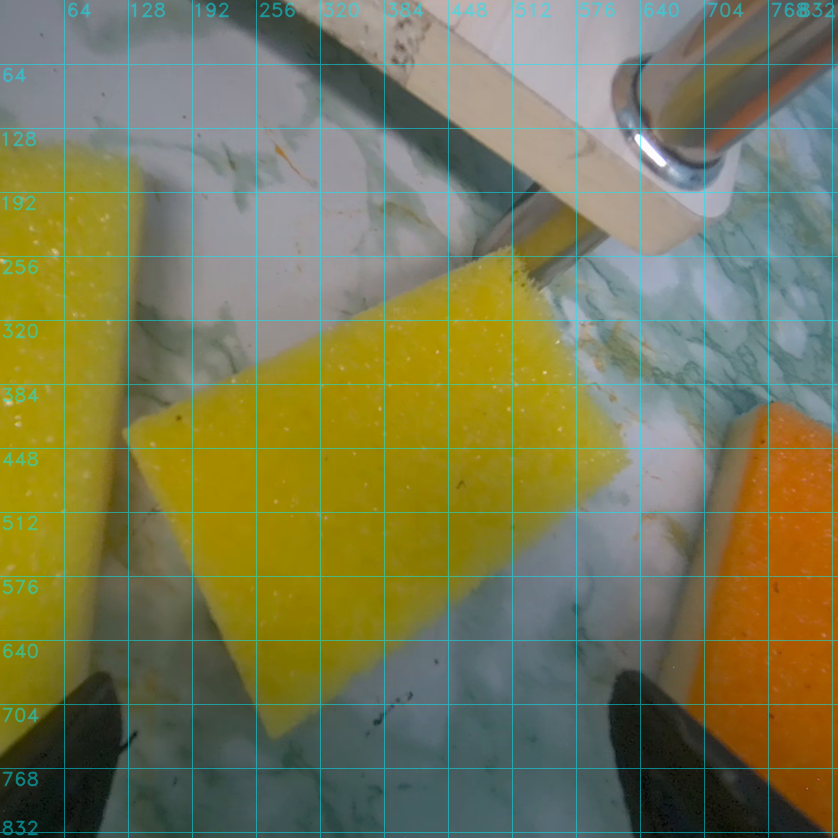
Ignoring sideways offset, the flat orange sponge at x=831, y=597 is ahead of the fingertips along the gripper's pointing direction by 1.8 inches.
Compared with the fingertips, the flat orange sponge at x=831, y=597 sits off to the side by 5.4 inches right.
